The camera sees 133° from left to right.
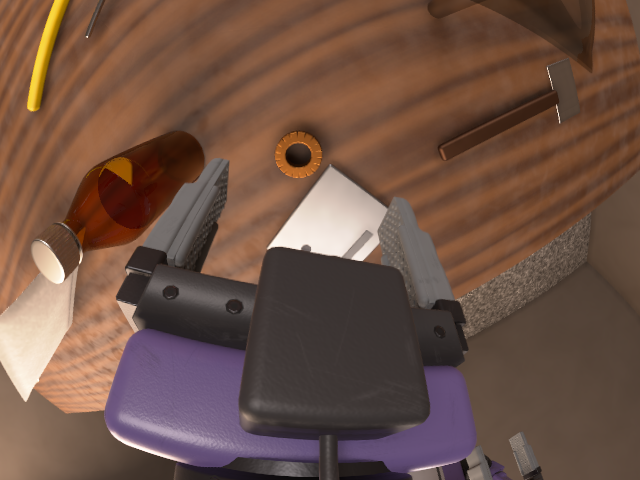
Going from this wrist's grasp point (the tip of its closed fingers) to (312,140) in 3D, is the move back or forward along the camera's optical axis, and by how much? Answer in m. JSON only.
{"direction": "forward", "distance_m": 0.123}

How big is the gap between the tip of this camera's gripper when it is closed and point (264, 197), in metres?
0.182

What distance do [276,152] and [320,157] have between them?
1.89 inches

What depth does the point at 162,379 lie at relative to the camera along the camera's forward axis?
47 millimetres

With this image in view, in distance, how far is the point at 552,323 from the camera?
138.3cm

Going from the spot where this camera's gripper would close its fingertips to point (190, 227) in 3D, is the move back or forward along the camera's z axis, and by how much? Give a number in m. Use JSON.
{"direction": "back", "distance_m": 0.060}

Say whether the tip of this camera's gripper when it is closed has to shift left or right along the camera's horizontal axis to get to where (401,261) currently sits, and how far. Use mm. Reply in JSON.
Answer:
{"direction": "right", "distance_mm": 46}

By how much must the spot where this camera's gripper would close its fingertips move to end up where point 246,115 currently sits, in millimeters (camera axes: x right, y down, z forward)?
(-74, -112, 118)

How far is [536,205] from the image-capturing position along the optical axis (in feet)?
1.127

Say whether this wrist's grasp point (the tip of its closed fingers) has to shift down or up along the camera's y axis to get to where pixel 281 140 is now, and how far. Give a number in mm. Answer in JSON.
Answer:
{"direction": "up", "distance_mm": 81}

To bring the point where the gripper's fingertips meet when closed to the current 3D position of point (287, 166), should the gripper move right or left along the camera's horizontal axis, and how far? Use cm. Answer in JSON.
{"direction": "left", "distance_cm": 2.9}

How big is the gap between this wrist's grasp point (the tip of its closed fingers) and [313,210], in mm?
175

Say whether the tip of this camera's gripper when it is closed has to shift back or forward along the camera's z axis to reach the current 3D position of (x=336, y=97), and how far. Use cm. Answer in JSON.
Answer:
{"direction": "forward", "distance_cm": 11.3}

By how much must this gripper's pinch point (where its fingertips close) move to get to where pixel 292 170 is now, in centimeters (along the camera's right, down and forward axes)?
(-2.4, -5.2, 14.0)

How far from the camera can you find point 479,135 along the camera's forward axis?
0.917 feet

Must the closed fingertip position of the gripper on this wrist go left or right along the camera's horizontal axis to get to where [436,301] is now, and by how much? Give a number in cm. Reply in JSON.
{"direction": "right", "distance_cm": 5.2}

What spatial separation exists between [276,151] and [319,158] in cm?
4.7

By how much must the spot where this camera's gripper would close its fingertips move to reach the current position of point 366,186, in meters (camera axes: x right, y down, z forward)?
(0.062, -0.040, 0.167)

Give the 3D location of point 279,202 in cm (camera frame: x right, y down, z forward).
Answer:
(-4.9, -4.6, 33.0)

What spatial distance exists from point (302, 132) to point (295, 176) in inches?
1.98
